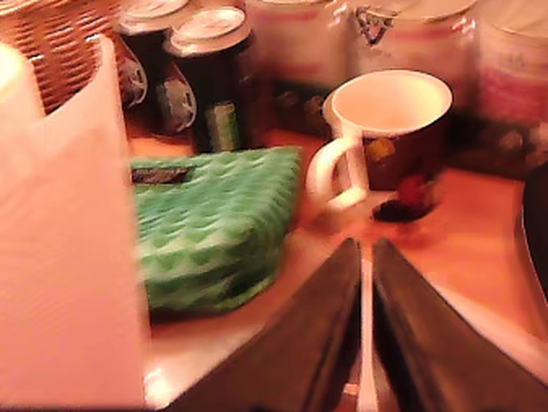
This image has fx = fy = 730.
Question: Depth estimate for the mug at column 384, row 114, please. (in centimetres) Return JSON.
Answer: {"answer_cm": 50.6}

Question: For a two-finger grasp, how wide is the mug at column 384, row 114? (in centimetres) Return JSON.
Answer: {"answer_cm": 7.7}

